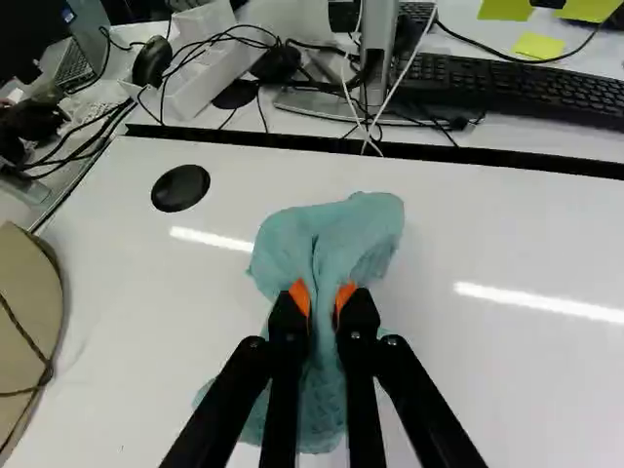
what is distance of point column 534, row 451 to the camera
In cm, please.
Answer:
18.4
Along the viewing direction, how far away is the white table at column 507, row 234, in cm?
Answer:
27.4
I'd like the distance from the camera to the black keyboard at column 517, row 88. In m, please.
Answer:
0.336
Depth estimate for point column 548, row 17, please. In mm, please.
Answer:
472
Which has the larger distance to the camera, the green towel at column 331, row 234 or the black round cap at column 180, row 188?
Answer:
black round cap
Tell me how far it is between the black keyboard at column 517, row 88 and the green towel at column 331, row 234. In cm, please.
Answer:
40.5
